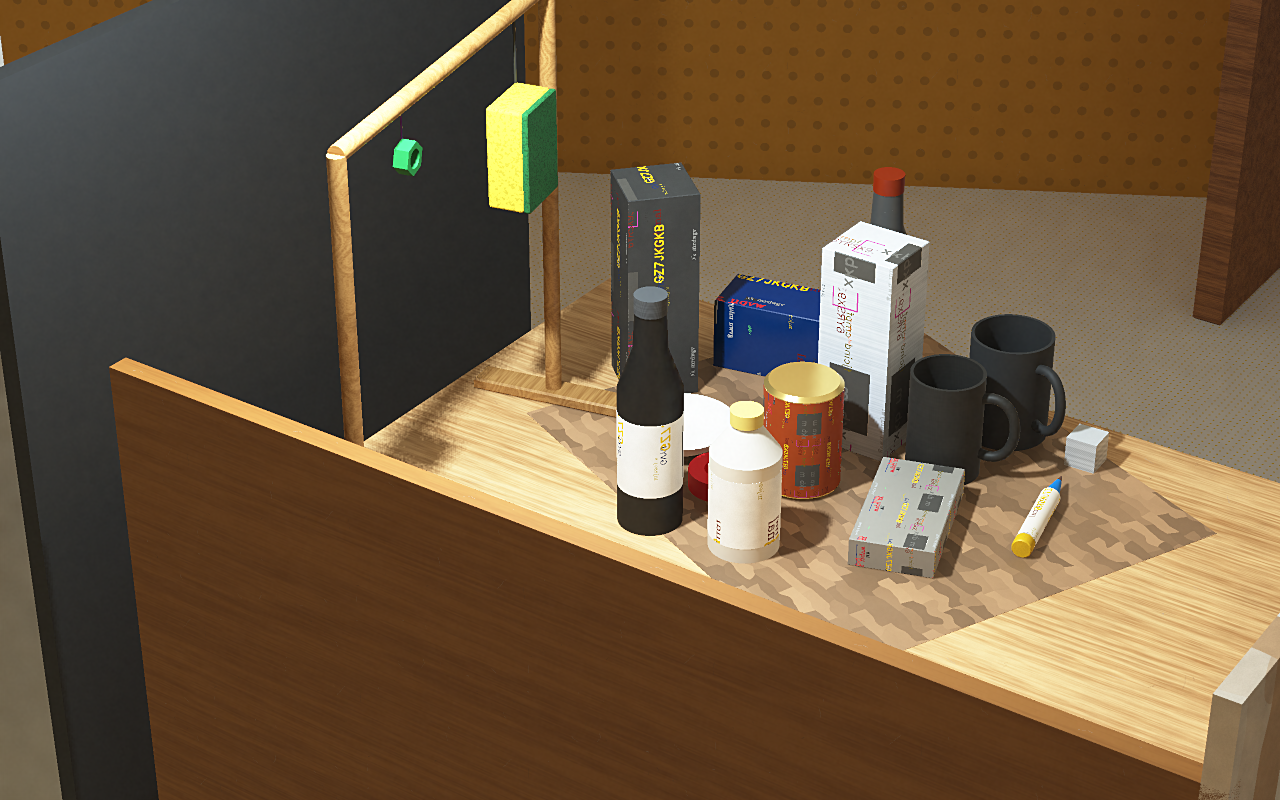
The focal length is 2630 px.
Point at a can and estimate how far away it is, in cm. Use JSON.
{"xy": [806, 426], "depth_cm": 238.3}
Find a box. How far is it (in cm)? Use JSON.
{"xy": [906, 517], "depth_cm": 235.0}
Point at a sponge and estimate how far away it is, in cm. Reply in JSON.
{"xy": [522, 148], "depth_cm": 231.2}
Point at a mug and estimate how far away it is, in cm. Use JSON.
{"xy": [1018, 377], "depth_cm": 246.3}
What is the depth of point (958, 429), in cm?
241.6
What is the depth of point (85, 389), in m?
2.354
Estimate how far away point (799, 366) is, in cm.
242.1
